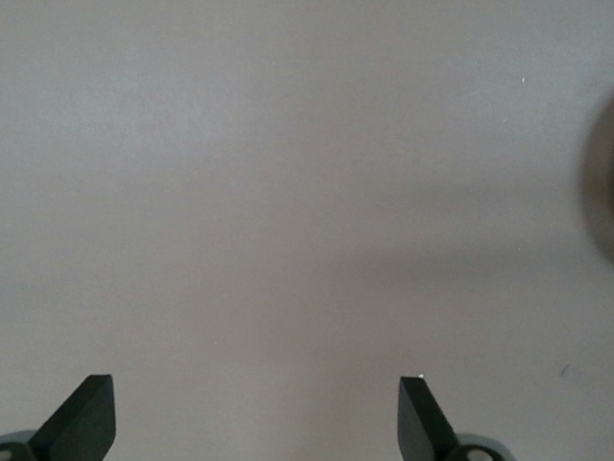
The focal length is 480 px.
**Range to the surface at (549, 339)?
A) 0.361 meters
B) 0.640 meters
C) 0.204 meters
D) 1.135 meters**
B

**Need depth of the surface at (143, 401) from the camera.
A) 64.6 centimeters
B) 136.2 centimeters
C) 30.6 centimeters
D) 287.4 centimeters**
A

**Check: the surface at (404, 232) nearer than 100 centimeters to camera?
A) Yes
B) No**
A

